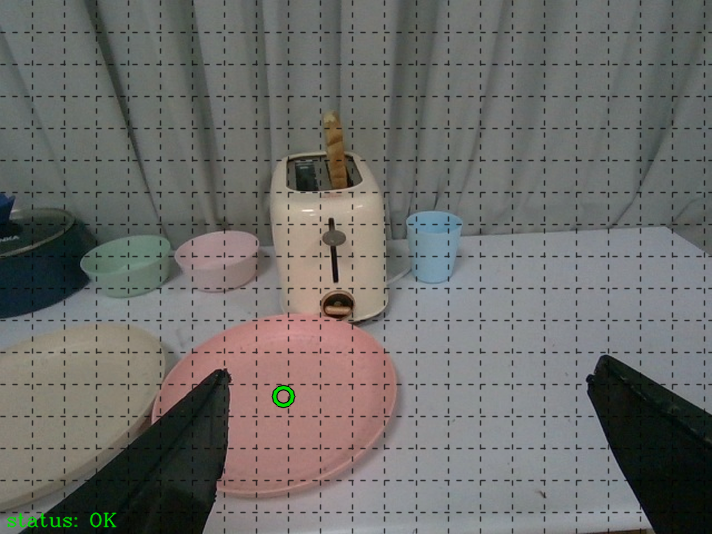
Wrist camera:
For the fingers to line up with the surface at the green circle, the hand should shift 3 inches to the left.
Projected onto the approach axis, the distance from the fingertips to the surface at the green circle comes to 10 inches.
